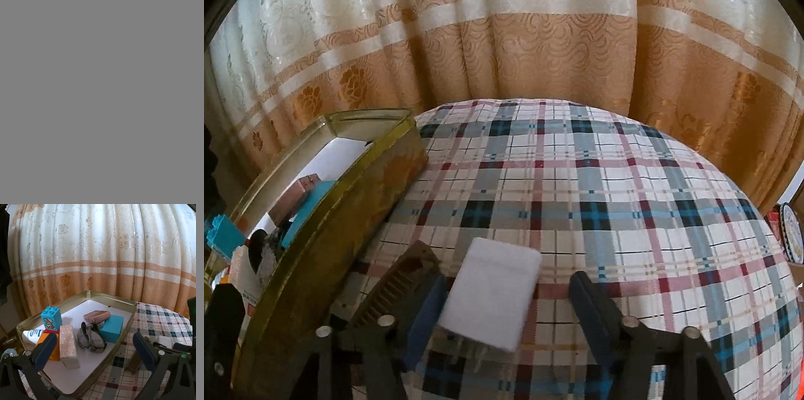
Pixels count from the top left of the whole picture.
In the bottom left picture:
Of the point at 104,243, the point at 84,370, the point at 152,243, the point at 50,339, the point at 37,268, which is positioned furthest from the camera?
the point at 37,268

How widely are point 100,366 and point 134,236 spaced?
0.472 m

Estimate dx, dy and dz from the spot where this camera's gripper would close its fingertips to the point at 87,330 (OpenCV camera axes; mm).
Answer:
(-15, 15, 48)

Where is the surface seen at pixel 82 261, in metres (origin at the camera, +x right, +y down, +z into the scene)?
(-0.076, -0.198, 0.415)

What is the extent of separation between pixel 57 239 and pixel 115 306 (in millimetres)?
502

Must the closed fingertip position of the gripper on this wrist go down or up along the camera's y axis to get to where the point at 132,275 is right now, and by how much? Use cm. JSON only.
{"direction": "up", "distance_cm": 16.5}

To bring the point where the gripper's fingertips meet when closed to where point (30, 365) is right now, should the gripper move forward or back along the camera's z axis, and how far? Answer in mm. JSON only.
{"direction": "back", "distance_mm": 86}

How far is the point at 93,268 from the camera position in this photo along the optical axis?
48.1 cm

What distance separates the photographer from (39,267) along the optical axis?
608 millimetres

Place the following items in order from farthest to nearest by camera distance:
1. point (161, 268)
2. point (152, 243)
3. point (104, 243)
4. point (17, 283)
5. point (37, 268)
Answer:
point (17, 283) → point (37, 268) → point (104, 243) → point (161, 268) → point (152, 243)

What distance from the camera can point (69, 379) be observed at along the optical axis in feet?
0.356

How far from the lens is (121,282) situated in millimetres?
436

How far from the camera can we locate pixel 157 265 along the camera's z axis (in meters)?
0.325

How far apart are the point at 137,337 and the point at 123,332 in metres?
0.069

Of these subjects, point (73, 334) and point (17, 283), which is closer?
point (73, 334)

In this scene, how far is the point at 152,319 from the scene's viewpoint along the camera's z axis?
0.275 m

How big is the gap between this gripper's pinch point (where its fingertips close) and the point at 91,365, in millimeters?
73

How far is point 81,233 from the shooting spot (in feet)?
1.167

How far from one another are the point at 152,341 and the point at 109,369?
132 millimetres

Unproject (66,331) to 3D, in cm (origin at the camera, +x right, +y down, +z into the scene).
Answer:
(-5.8, 5.5, 15.7)

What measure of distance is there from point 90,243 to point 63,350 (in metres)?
0.476

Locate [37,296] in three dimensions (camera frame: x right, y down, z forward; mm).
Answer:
(-531, -54, 690)

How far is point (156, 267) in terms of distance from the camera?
328 mm

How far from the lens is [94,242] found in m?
0.442

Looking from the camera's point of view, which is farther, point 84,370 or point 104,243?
point 104,243

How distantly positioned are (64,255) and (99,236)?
0.773 ft

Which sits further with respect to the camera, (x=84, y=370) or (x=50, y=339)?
(x=84, y=370)
